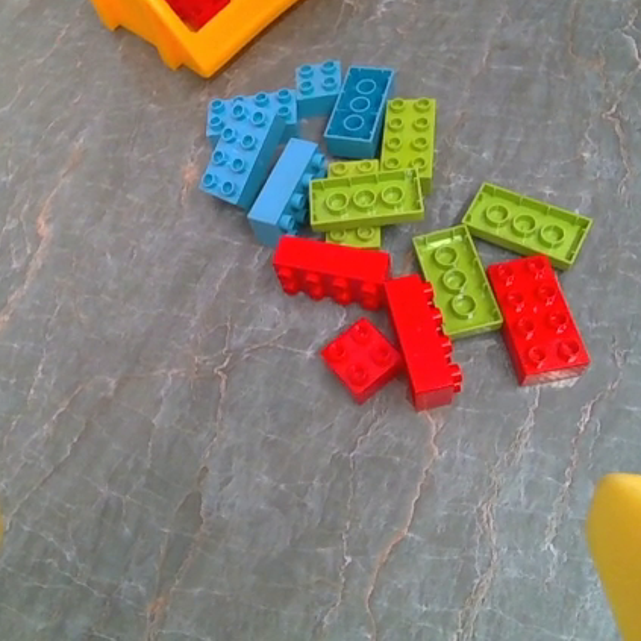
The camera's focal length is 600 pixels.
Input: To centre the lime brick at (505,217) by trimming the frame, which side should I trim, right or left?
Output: left
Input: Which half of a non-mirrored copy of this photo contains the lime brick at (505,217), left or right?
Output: right
